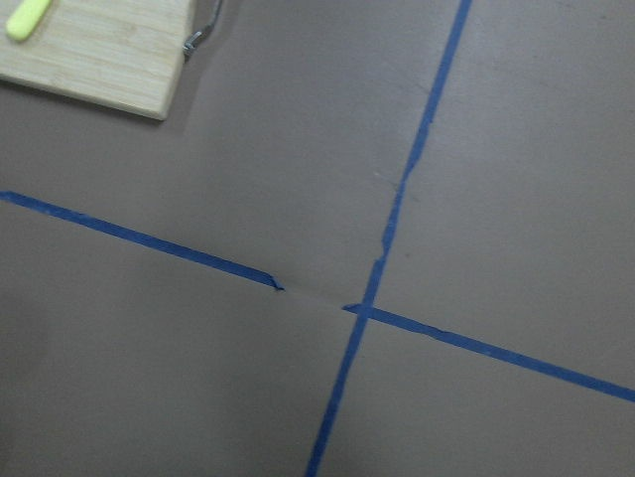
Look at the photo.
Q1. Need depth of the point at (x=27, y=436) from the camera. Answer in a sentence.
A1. That's 388 mm.

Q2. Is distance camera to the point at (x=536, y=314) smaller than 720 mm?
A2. Yep

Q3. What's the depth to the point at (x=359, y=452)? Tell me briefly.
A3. Approximately 386 mm.

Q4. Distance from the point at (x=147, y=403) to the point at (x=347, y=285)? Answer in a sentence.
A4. I'd say 198 mm.

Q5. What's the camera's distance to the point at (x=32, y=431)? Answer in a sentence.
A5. The camera is 388 mm from the point at (x=32, y=431).

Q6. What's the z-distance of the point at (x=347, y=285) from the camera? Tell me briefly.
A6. Estimated at 399 mm.

